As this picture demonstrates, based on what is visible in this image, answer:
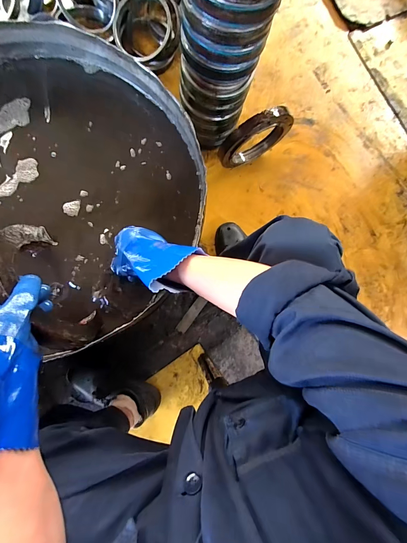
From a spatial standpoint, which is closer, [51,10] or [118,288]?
[118,288]

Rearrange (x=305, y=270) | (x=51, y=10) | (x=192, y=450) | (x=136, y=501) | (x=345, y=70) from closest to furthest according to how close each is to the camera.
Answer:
(x=305, y=270) < (x=192, y=450) < (x=136, y=501) < (x=51, y=10) < (x=345, y=70)

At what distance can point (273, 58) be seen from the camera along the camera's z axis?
3.093 ft

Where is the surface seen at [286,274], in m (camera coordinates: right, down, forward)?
(0.088, 0.003, 0.293)

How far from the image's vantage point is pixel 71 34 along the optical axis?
1.592 feet

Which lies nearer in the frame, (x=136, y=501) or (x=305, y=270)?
(x=305, y=270)

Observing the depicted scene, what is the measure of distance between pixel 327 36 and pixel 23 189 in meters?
1.121

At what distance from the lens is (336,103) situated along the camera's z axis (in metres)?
0.966

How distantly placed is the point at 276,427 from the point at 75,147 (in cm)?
57.5

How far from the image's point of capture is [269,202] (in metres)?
0.919

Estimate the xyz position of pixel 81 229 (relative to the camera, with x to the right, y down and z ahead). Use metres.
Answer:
(-0.235, -0.081, 0.532)

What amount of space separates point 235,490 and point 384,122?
1.219 meters

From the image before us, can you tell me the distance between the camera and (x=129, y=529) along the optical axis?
265 millimetres

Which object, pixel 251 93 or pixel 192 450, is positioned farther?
pixel 251 93

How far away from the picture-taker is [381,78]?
39.15 inches

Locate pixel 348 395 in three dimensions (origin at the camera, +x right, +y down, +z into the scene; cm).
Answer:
(10.1, 8.6, 19.2)

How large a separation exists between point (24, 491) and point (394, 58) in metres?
1.516

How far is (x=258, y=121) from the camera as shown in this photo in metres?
0.694

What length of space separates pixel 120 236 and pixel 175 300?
425 mm

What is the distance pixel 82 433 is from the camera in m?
0.433

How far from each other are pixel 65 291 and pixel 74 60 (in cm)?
45.0

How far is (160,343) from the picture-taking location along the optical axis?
85.0cm

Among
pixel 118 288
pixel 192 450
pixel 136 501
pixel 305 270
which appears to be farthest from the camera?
pixel 118 288
